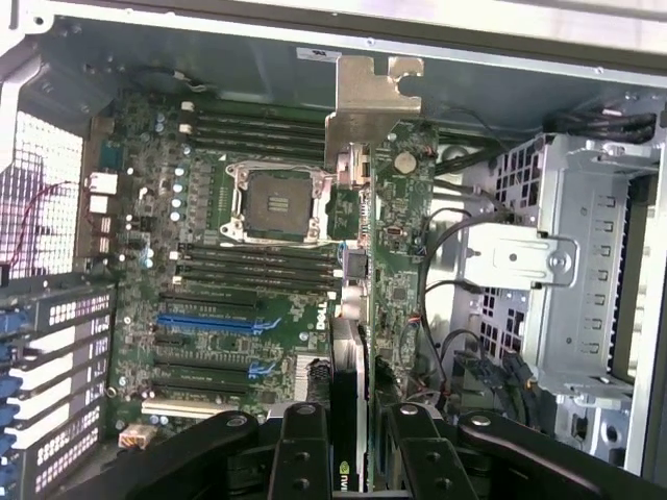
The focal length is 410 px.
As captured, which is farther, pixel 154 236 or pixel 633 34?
pixel 633 34

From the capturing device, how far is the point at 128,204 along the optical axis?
377mm

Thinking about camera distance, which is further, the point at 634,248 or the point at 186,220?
the point at 186,220

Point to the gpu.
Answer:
(361,344)

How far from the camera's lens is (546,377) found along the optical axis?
29.0cm

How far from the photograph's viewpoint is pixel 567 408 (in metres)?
0.314

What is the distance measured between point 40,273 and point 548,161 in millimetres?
392

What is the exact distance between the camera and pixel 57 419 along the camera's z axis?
1.015ft

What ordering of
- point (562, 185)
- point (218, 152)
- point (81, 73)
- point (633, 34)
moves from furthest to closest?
1. point (633, 34)
2. point (218, 152)
3. point (562, 185)
4. point (81, 73)

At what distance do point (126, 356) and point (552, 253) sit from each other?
1.250ft

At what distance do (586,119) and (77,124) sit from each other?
1.297 feet

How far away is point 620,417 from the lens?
10.87 inches

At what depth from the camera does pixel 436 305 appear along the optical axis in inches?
15.86

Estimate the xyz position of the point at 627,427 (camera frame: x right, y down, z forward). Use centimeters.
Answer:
(19.6, 11.5, 26.9)

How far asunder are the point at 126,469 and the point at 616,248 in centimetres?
35.3

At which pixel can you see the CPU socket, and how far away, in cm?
[274,204], 38.0 cm

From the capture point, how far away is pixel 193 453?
8.4cm

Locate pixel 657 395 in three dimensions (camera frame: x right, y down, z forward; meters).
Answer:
(0.199, 0.086, 0.249)

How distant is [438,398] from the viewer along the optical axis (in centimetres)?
36.9
